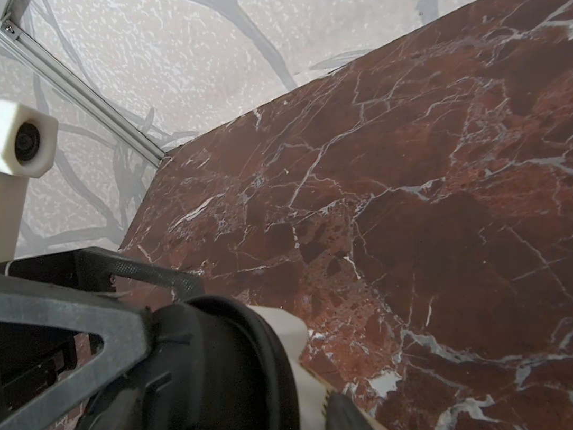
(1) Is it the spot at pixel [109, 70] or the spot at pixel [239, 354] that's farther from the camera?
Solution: The spot at pixel [109, 70].
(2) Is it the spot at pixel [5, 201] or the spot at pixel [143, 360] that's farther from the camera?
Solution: The spot at pixel [5, 201].
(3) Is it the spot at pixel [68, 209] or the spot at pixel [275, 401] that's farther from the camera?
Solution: The spot at pixel [68, 209].
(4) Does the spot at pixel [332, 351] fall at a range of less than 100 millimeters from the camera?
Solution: No.
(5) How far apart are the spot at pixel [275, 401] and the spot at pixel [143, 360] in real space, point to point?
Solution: 49 millimeters.
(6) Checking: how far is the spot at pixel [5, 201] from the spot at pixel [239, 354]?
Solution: 145 millimeters.
